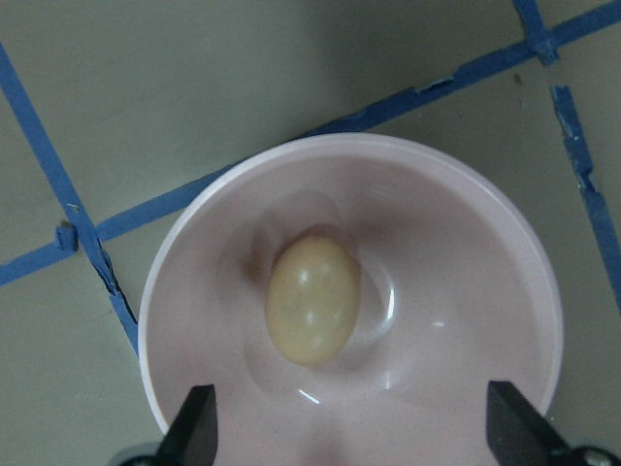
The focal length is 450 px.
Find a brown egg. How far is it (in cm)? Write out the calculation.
Pixel: (311, 301)
Opposite edges: (303, 365), (323, 236)
Span in the image = sqrt((323 - 303)**2 + (365 - 236)**2) = 131 px
Real span ~ 5.8 cm
Depth = focal length * real span / span in the image = 450 * 5.8 / 131 = 19.9 cm
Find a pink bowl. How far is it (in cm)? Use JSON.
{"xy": [466, 252], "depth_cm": 19.9}
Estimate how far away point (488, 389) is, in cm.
14.4
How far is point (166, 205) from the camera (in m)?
0.221
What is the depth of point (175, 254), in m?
0.161
